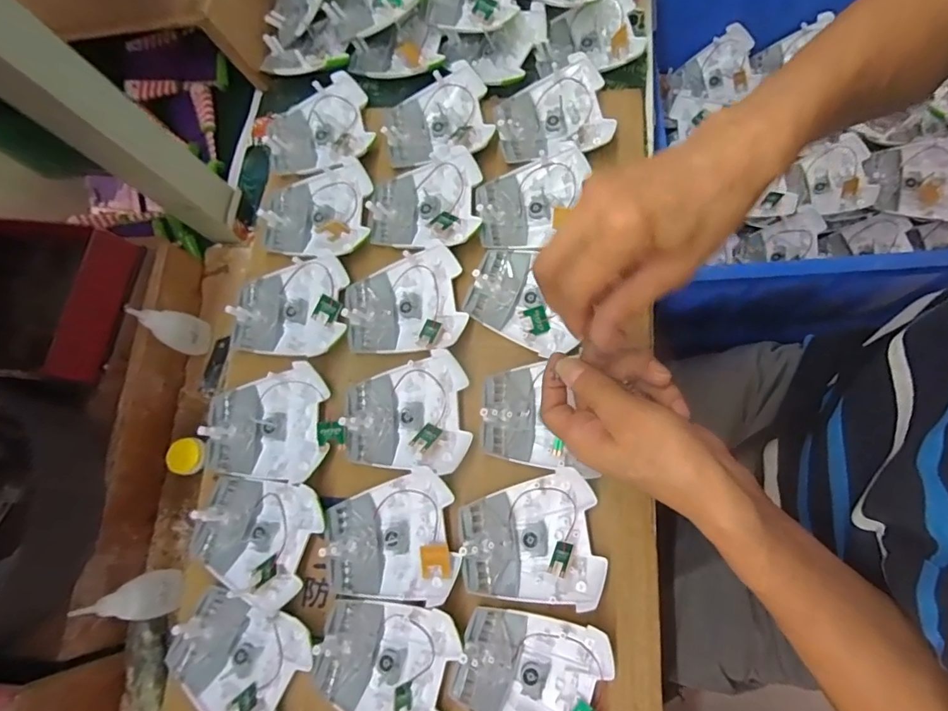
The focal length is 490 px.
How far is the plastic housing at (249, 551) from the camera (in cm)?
40.7
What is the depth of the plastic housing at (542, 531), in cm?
38.3
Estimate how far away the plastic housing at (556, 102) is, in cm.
47.6
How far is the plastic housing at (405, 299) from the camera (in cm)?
44.5
